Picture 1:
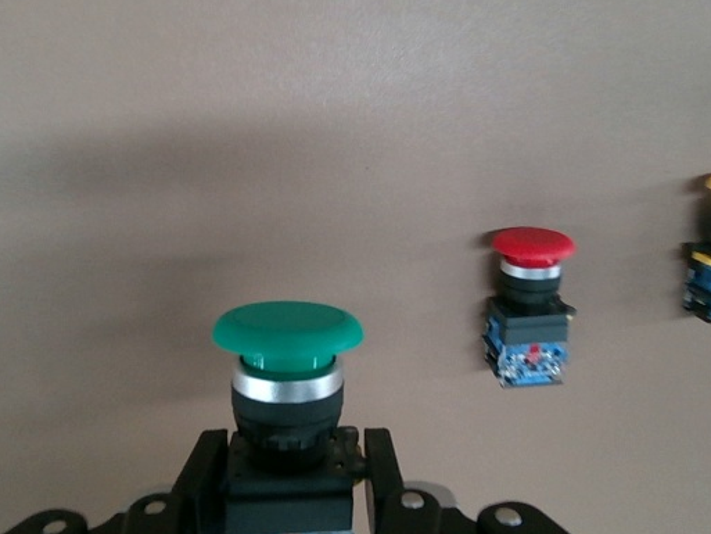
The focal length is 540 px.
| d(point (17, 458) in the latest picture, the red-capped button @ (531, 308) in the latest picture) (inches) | 11 |
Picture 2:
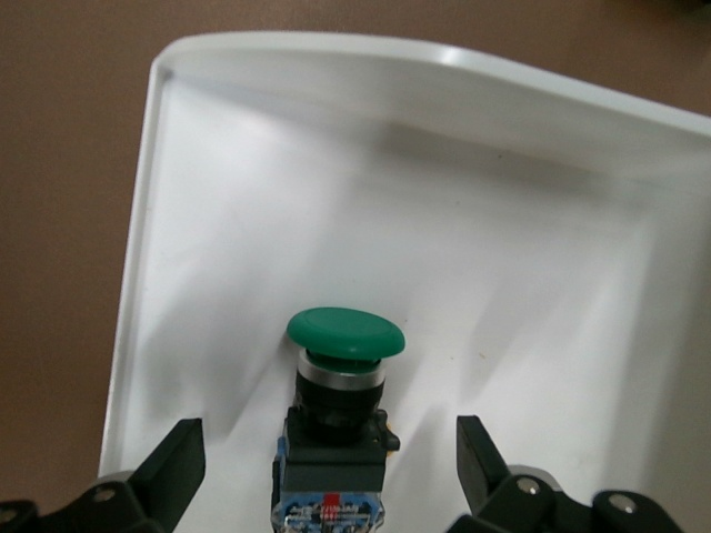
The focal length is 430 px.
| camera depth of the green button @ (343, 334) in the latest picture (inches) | 5 |
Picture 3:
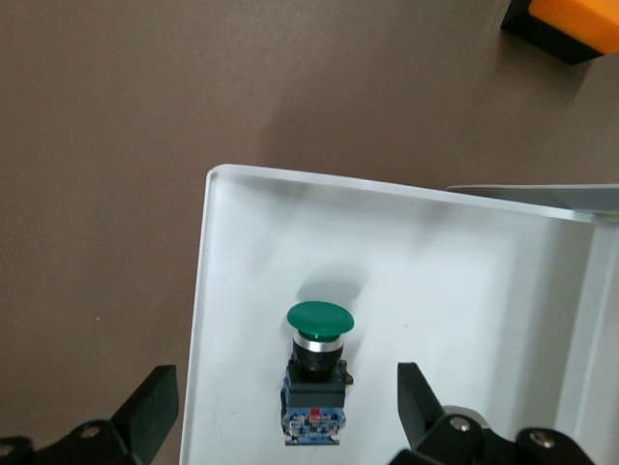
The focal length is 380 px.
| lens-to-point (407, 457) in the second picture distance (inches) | 7 |
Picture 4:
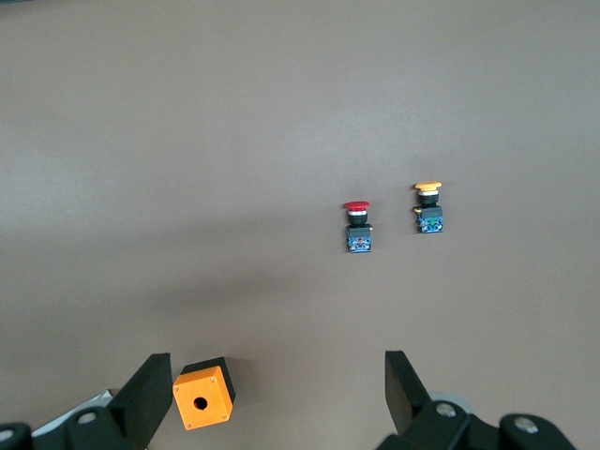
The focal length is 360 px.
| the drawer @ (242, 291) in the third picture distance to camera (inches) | 9 |
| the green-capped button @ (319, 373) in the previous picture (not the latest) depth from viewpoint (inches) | 8 |
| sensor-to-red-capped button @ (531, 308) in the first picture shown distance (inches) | 11 |
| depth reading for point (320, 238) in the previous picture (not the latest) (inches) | 9 |
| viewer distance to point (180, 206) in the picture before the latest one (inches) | 11 |
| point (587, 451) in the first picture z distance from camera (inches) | 13 |
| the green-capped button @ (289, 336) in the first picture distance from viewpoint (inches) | 5 |
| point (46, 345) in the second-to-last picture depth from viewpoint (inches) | 12 |
